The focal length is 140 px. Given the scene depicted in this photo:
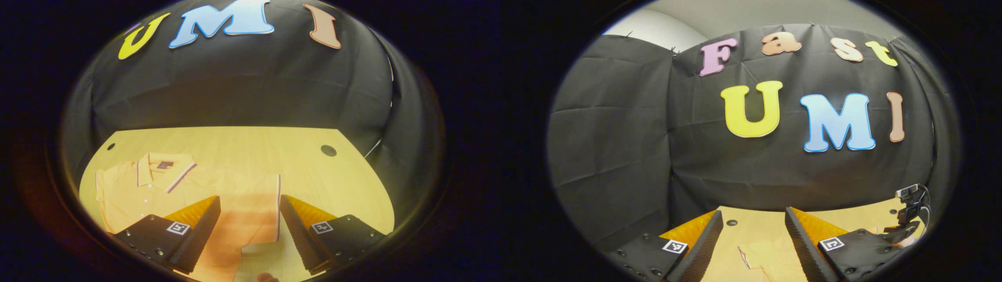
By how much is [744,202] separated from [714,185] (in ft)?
0.450

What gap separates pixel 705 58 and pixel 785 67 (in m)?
0.343

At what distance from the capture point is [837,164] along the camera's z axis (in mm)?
381

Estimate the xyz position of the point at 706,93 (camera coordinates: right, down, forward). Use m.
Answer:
(-0.170, -0.209, 0.485)

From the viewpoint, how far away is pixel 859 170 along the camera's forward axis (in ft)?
1.181

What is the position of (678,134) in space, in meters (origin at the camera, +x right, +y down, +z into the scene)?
(-0.301, -0.031, 0.519)

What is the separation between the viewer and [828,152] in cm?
38.3

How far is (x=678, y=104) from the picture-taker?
511 mm

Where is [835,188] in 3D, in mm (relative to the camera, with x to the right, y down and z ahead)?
(290, 184, 389)

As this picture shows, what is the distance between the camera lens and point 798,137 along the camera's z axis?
0.411 metres

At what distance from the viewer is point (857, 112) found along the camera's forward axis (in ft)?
1.100

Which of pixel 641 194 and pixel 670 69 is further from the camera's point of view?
pixel 670 69

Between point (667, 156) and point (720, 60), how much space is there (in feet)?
1.678

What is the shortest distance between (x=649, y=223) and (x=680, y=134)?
46.6 cm

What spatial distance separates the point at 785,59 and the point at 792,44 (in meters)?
0.090

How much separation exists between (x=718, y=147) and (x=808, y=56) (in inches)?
19.35

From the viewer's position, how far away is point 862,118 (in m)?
0.332

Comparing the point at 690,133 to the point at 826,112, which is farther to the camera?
the point at 690,133

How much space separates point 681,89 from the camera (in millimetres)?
506

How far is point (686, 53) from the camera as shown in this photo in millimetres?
504
